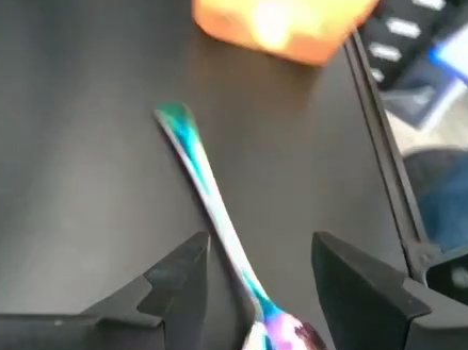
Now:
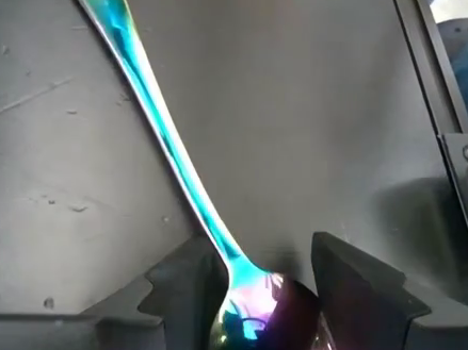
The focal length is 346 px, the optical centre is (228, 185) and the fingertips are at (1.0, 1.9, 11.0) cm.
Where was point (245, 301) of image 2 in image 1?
[267, 332]
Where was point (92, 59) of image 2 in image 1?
[159, 155]
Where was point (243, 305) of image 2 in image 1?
[265, 336]
